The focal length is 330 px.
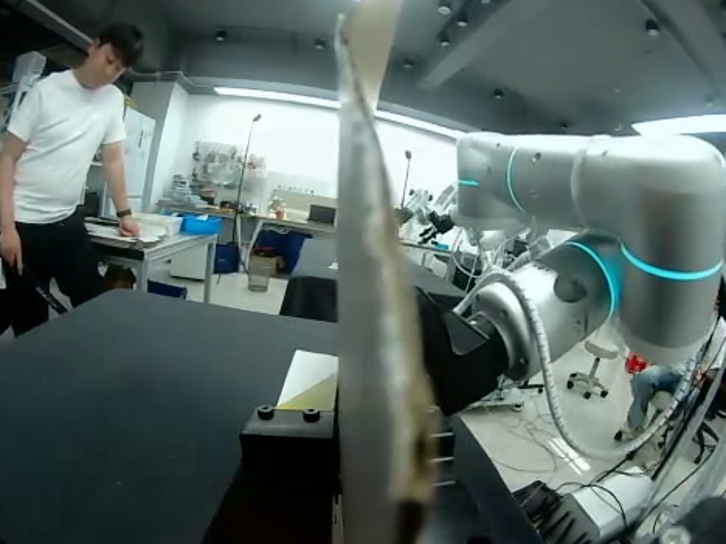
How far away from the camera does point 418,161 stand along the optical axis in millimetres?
4780

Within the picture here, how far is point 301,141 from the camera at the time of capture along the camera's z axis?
4447 millimetres

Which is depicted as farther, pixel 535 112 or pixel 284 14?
pixel 535 112

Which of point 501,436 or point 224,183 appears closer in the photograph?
point 501,436

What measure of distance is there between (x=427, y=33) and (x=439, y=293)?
3.45 m

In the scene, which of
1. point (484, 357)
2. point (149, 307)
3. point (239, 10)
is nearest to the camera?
point (484, 357)

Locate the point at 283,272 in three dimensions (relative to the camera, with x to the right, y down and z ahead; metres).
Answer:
(-1.056, 0.003, 4.241)

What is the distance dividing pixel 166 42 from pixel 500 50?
4.31 metres

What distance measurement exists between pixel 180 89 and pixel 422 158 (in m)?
3.80

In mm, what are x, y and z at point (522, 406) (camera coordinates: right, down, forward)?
(1031, 870, 1798)

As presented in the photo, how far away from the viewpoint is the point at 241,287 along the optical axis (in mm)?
3471

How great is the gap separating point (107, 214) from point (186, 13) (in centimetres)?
272.5

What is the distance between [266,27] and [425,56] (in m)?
2.15

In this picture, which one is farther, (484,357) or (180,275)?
(180,275)

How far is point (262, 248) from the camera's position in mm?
4185

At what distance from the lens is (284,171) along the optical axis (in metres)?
4.47

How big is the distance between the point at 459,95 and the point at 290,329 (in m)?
4.71

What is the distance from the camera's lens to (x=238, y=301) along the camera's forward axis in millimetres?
2999

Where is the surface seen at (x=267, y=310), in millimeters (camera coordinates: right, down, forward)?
(-887, 366, 2945)

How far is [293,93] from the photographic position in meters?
4.00

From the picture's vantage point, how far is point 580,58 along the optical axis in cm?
244.6

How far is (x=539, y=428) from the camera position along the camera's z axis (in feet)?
5.14

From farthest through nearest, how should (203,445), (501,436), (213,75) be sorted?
(213,75) > (501,436) > (203,445)
